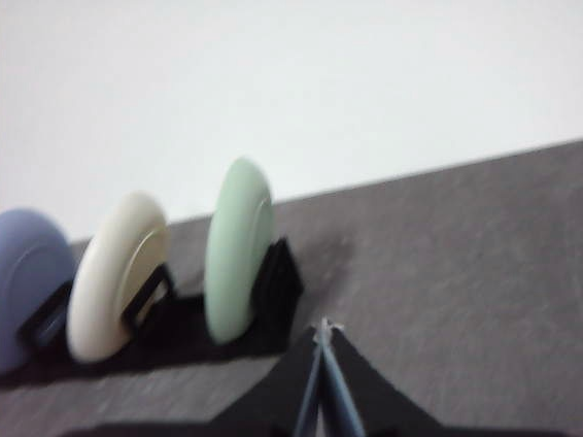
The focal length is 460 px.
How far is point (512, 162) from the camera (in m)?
0.72
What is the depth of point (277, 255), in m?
0.51
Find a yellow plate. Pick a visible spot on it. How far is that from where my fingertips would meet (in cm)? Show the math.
Where the fingertips would meet: pixel (327, 335), depth ≈ 13.4 cm
Yellow plate: pixel (111, 276), depth ≈ 44.3 cm
Ahead = object depth − fingertip depth = 44.3 − 13.4 = 30.9 cm
Right of the fingertips ≈ -20.5 cm
Down from the fingertips ≈ 0.3 cm
Straight-line distance = √(ahead² + right² + down²) = √(30.9² + (-20.5)² + 0.3²) = 37.1 cm
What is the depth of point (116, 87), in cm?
76.4
